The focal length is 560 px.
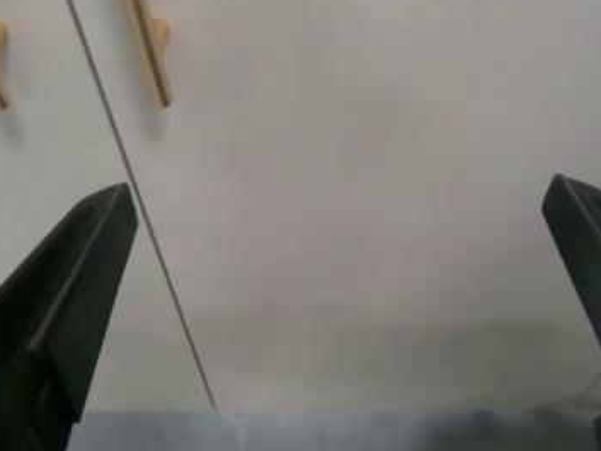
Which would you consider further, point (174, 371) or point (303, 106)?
point (174, 371)

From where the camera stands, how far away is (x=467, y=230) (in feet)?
1.262

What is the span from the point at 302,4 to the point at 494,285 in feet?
0.935

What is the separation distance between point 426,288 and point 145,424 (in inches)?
20.79

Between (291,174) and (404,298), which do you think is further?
(404,298)

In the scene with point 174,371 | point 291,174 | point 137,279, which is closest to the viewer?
point 291,174

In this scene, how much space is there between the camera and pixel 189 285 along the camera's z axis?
441 mm

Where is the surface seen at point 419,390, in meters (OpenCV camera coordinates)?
(0.132, 0.181, 0.604)

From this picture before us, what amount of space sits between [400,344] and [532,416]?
0.371 metres

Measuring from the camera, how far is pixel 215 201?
0.362 m

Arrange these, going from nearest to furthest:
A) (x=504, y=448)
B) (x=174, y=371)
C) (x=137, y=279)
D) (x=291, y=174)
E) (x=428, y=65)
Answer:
(x=428, y=65)
(x=291, y=174)
(x=137, y=279)
(x=174, y=371)
(x=504, y=448)

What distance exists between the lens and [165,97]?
10.37 inches

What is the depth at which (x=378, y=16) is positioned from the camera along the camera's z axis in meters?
0.257

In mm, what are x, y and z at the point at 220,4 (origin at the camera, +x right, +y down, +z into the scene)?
(-37, -103, 253)

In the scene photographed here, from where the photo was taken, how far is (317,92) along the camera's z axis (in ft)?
0.960

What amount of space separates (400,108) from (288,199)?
99 mm

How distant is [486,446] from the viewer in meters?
0.741

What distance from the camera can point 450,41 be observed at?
26.7 cm

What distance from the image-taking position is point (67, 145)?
12.76 inches

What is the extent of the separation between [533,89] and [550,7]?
4.8cm

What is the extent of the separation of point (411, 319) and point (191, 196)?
231 mm

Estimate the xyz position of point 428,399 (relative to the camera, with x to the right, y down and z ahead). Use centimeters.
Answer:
(14.7, 19.8, 62.6)

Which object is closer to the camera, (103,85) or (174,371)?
(103,85)
